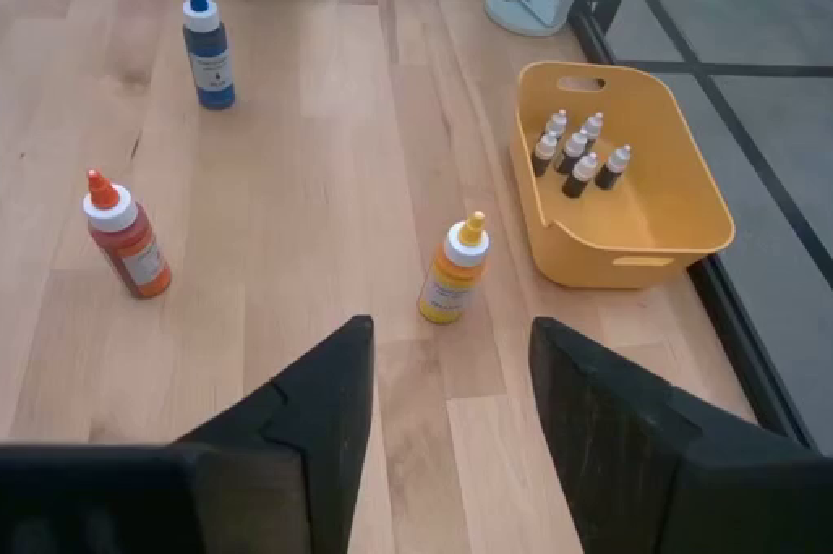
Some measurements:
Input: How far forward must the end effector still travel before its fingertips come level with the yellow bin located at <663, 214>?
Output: 13.9 inches more.
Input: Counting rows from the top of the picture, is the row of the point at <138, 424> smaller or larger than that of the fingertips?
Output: The row number is larger for the point at <138, 424>.
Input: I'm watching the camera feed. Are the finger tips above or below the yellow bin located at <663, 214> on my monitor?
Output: The finger tips appear below the yellow bin located at <663, 214> in the photo.
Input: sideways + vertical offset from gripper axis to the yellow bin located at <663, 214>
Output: It's 8.7 inches to the right and 2.8 inches down in the gripper's frame.
